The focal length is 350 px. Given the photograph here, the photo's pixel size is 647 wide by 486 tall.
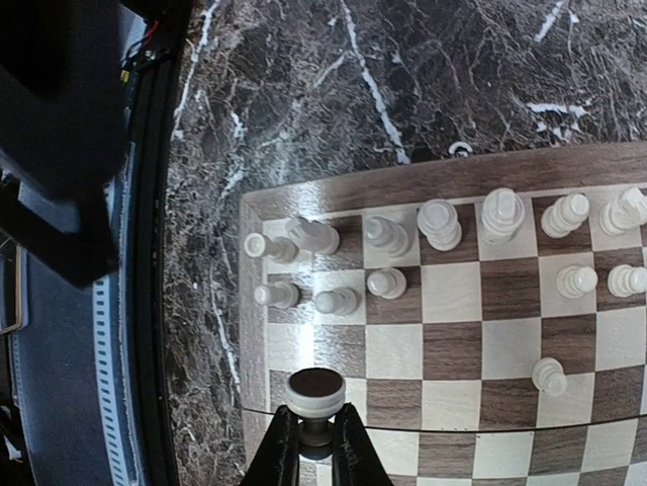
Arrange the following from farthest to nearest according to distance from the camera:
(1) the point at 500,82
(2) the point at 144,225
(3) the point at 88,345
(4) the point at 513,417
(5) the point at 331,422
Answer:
(3) the point at 88,345
(2) the point at 144,225
(1) the point at 500,82
(4) the point at 513,417
(5) the point at 331,422

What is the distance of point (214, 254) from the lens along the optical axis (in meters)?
0.263

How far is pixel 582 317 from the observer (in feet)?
0.432

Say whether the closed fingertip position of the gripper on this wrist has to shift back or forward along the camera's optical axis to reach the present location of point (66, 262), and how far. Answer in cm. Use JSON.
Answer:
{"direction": "back", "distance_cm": 1.7}

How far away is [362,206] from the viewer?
0.189 meters

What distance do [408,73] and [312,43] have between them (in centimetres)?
8.8

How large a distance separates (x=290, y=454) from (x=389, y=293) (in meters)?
0.110

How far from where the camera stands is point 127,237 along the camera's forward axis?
1.030 feet

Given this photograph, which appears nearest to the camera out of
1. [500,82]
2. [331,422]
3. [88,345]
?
[331,422]

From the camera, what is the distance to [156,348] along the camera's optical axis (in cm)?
28.2

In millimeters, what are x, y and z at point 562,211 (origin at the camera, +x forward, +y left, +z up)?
(116, -101, 13)

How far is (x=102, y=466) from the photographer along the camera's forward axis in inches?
12.25

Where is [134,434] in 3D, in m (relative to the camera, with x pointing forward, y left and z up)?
(0.285, 0.183, -0.195)

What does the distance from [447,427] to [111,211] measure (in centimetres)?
36.2

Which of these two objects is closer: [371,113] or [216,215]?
[371,113]

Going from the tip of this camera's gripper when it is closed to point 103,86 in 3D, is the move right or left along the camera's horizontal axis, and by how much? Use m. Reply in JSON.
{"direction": "left", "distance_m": 0.036}

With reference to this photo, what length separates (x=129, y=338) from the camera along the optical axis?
29.9cm

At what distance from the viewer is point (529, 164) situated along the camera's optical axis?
15.2 cm

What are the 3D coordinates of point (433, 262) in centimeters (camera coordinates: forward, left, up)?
(16.9, -6.0, -0.9)

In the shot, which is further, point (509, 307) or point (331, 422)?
point (509, 307)

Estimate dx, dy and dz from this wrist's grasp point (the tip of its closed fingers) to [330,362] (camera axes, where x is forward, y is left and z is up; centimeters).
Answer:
(9.2, -0.9, -1.4)

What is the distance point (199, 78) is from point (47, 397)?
50.4 cm

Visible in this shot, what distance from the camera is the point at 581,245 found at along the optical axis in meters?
0.136

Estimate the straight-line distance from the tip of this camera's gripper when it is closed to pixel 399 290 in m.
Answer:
0.092

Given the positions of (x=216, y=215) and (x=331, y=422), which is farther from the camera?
(x=216, y=215)

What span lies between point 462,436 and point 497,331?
0.190ft

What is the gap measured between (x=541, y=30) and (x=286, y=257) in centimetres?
23.2
